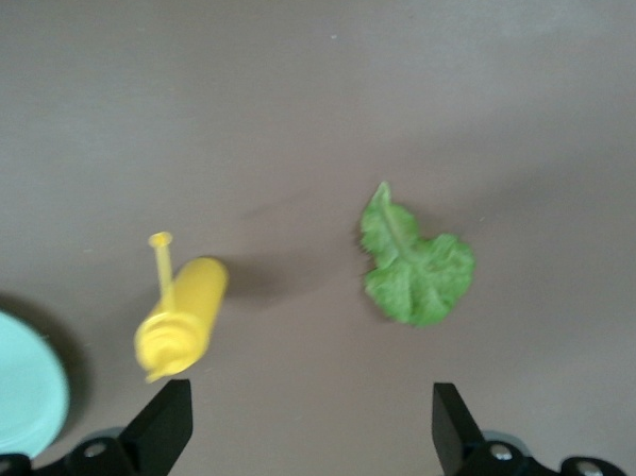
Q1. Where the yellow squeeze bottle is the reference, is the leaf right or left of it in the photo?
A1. right

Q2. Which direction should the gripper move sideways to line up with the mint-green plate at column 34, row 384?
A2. left

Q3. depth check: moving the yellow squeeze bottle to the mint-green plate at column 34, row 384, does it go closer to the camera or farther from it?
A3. farther

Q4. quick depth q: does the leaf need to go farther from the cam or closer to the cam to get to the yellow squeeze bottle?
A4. closer

